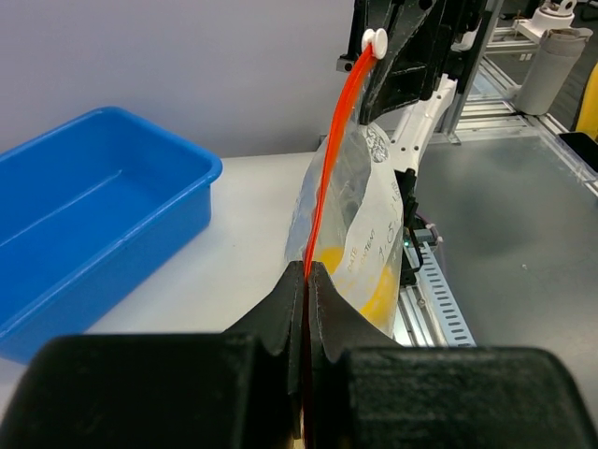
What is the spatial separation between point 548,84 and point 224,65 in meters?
0.742

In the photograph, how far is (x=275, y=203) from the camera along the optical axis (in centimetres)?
68.2

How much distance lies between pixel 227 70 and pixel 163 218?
33.9cm

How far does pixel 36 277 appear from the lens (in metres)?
0.559

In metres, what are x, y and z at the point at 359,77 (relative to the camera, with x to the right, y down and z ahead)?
(0.030, -0.080, 0.196)

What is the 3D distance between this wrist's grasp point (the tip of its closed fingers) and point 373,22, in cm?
16.9

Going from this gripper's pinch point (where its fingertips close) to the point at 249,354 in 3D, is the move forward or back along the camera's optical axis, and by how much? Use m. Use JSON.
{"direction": "back", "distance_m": 0.112}

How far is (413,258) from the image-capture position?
58.1 cm

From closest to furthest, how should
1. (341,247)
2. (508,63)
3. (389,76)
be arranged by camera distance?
1. (341,247)
2. (389,76)
3. (508,63)

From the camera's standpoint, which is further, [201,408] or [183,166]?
[183,166]

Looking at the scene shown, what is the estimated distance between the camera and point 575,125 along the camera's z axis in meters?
1.291

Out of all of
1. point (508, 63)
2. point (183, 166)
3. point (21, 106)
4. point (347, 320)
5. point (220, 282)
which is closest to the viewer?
point (347, 320)

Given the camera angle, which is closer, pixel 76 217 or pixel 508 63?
pixel 76 217

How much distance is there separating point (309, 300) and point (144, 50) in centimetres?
68.2

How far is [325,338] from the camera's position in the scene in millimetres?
76

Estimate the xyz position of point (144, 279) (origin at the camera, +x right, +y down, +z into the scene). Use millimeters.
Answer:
(-244, 83, 557)

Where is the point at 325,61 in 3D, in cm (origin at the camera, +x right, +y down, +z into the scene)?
(4.2, -31.3, 69.5)

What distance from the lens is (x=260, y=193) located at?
0.701 m

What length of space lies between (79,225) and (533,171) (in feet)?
2.906

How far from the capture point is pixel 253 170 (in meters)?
0.744

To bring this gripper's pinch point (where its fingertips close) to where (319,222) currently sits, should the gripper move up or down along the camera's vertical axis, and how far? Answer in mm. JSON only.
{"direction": "up", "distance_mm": 20}

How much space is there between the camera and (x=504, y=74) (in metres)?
1.046

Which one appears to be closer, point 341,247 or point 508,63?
point 341,247

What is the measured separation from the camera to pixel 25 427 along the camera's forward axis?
0.029 metres

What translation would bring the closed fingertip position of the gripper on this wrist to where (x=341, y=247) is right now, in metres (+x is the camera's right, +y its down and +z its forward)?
(0.017, -0.008, 0.029)

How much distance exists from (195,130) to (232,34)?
212 millimetres
